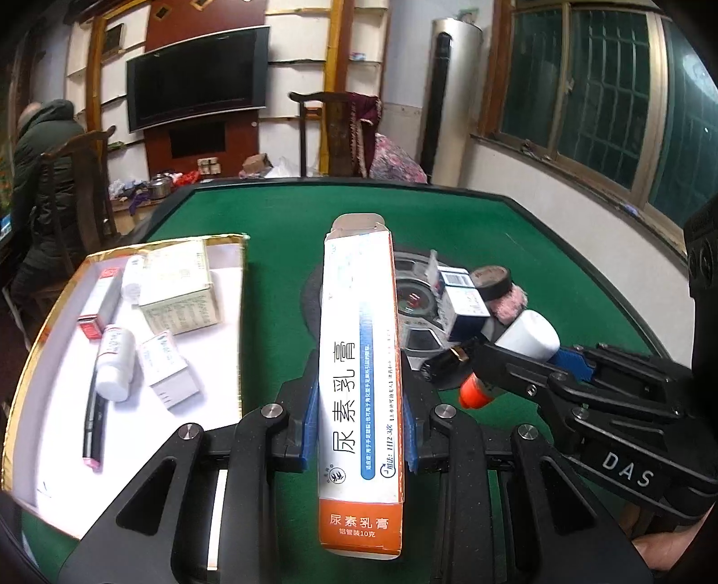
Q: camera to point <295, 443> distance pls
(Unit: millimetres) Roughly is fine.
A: Around 69 mm.
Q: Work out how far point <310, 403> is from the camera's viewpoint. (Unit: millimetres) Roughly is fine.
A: Around 85 mm.
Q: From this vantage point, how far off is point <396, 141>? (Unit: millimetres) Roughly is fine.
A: Around 1931 mm.
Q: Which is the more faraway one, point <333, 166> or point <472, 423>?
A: Point <333, 166>.
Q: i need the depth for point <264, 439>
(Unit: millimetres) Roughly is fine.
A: Around 66 mm.
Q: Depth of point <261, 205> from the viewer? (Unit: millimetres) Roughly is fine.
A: Around 476 mm.
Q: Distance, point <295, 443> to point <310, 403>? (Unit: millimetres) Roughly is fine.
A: Around 17 mm.
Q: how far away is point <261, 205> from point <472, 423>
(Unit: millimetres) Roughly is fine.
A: Around 500 mm.
